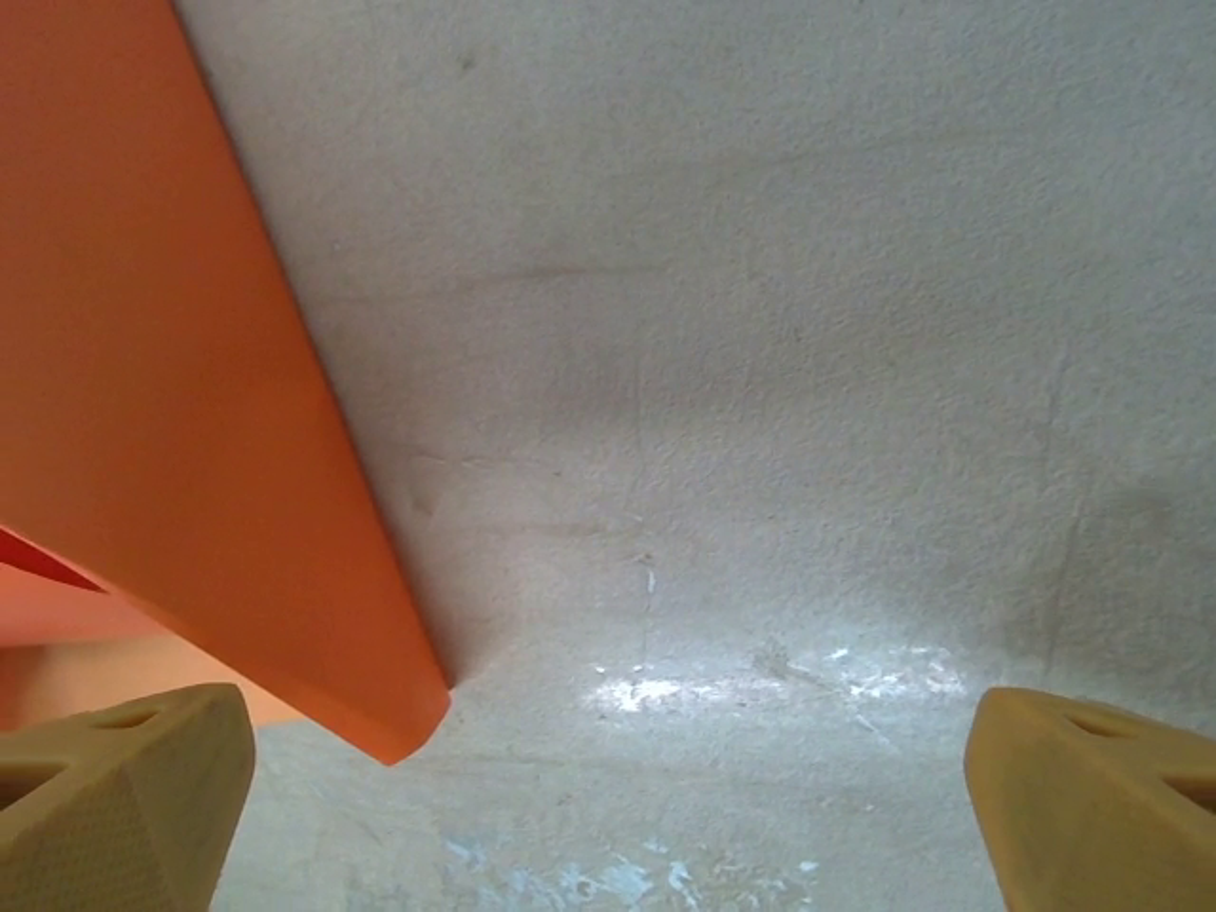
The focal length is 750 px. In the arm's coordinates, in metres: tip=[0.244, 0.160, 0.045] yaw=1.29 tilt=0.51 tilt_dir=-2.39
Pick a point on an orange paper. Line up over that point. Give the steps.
Orange paper: pixel (179, 464)
Going straight down, the gripper lands at: (701, 613)
Error right in the image ≈ -0.070 m
Error up in the image ≈ 0.028 m
Image right, in the arm's axes = (cos(yaw), sin(yaw)) = (cos(1.29), sin(1.29)) = (0.277, 0.961)
Image up, in the arm's axes = (-sin(yaw), cos(yaw)) = (-0.961, 0.277)
Move = error right × image right + error up × image up = -0.070 × (0.277, 0.961) + 0.028 × (-0.961, 0.277) = (-0.046, -0.060) m
New position = tip + move = (0.244, 0.160) + (-0.046, -0.060) = (0.198, 0.100) m
Distance to move = √((-0.046)² + (-0.060)²) = 0.076 m
Lined up to begin with (within 0.02 m)? 0.076 ≥ 0.02, so no
